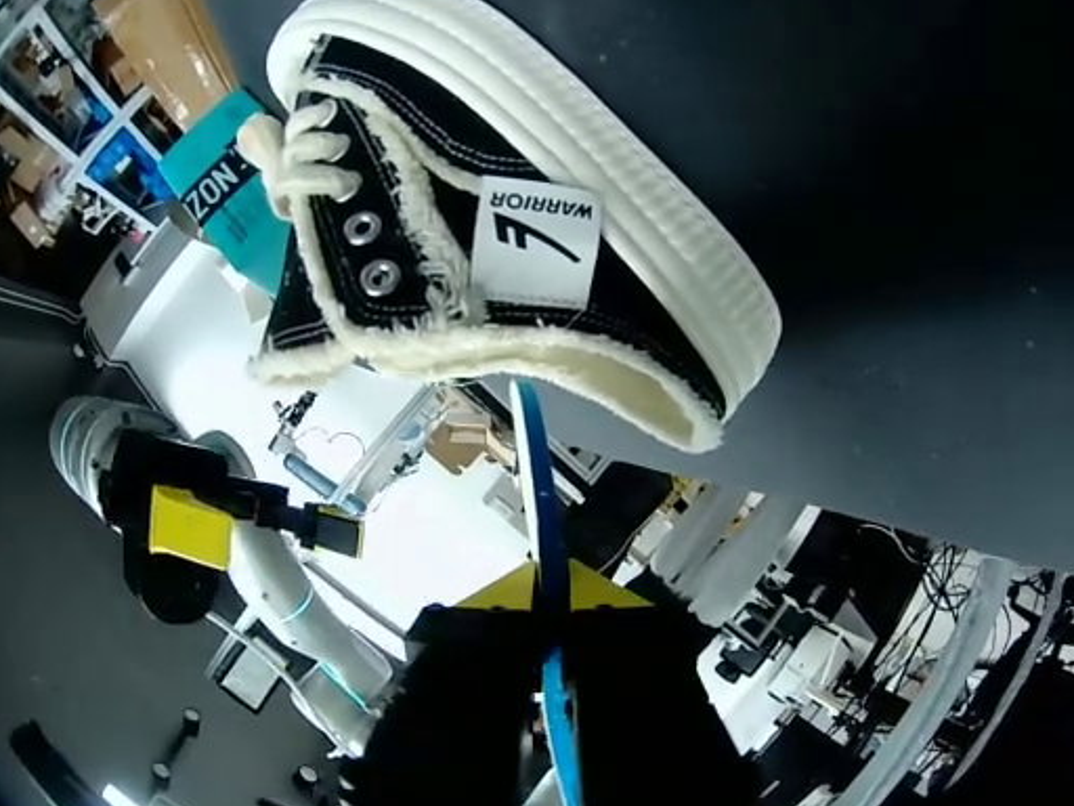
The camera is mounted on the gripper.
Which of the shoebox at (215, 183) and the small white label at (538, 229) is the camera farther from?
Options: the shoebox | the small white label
the shoebox
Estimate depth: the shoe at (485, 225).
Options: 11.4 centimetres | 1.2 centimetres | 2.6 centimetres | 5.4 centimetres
11.4 centimetres
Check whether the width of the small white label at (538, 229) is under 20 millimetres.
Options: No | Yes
No
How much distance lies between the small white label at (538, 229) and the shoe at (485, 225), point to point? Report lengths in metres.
0.015 metres
